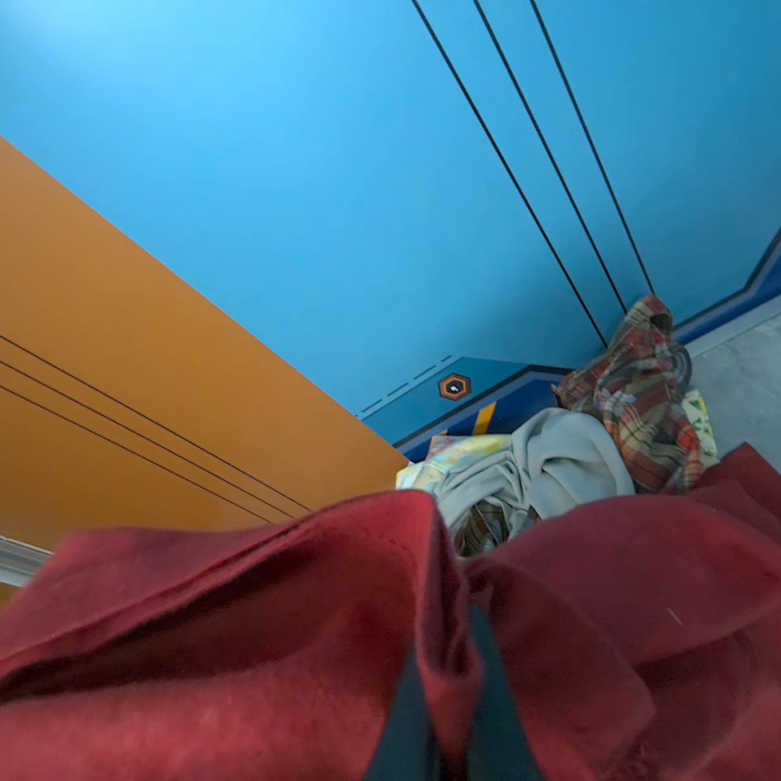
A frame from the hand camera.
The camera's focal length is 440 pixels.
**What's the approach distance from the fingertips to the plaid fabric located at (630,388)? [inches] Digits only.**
11.7

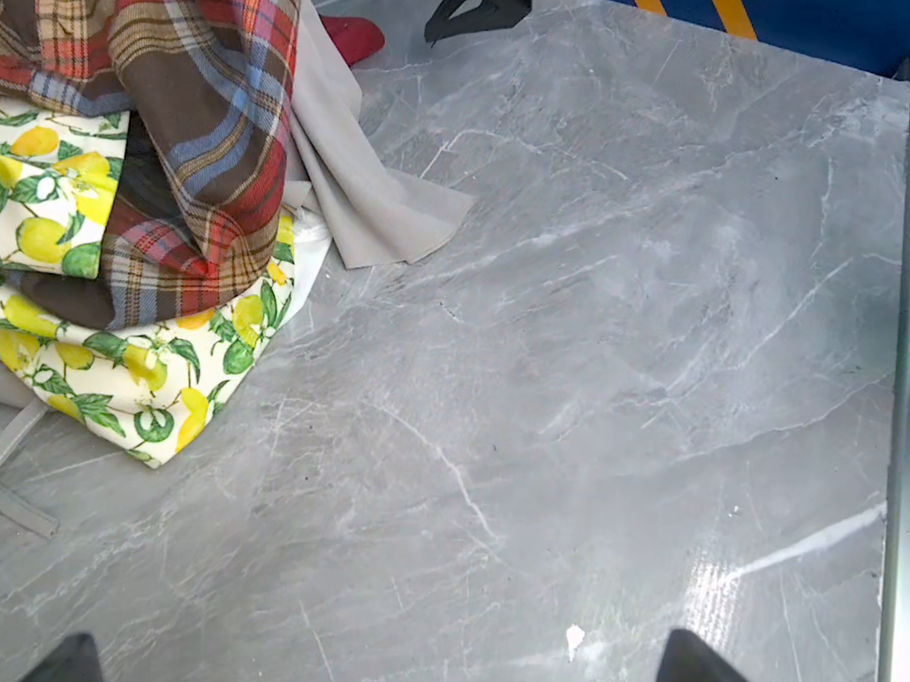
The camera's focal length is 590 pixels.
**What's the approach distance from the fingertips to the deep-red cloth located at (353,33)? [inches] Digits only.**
16.9

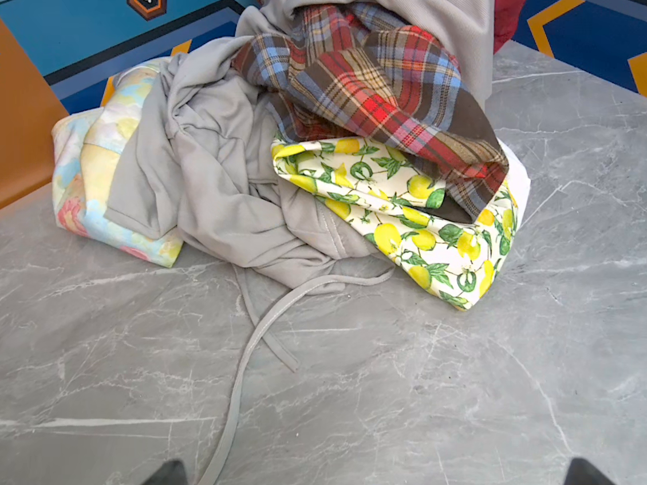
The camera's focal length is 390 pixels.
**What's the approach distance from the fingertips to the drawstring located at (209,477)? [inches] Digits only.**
4.6

